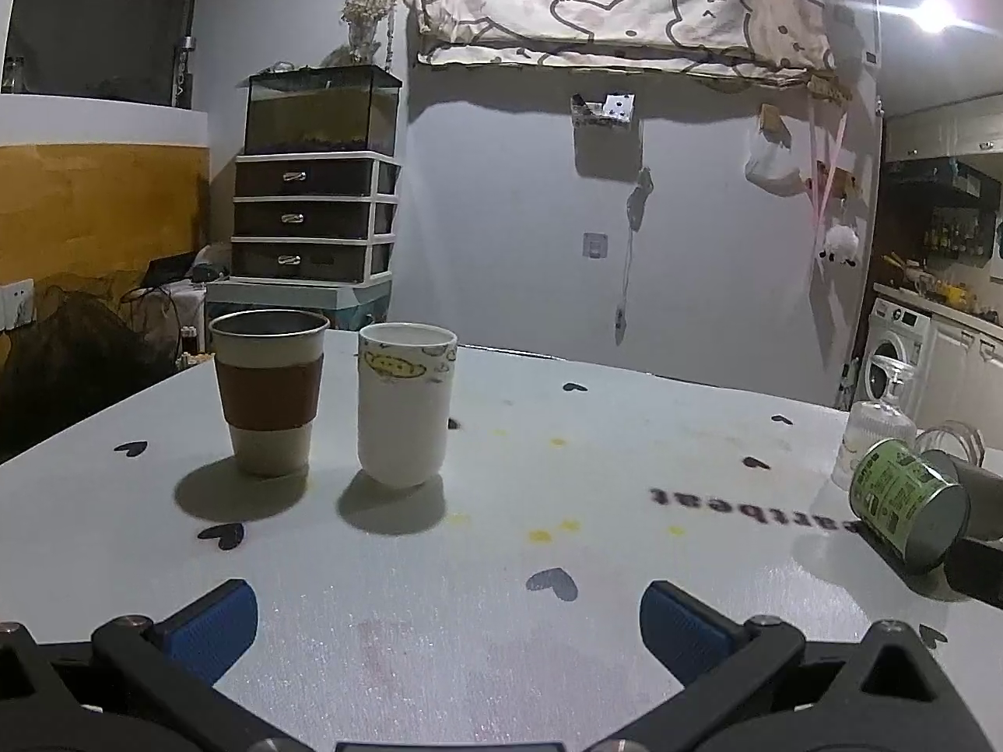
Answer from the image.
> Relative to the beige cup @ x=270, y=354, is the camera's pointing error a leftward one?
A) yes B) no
B
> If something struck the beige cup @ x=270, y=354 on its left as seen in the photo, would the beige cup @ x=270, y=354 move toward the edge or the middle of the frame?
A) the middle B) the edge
A
